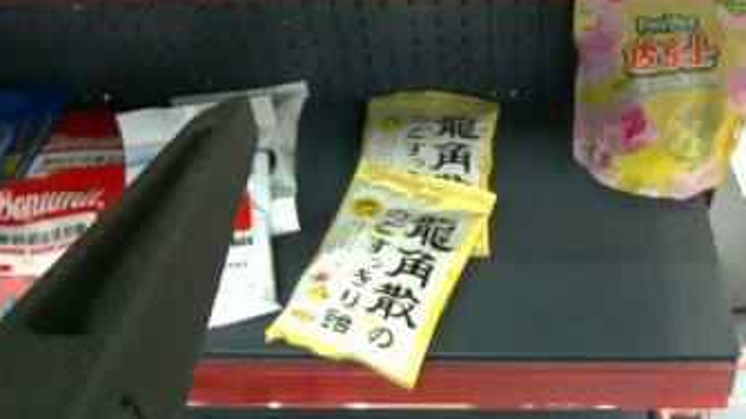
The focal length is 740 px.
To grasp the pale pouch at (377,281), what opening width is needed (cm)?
11.9 centimeters
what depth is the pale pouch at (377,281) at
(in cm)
61.3 centimeters
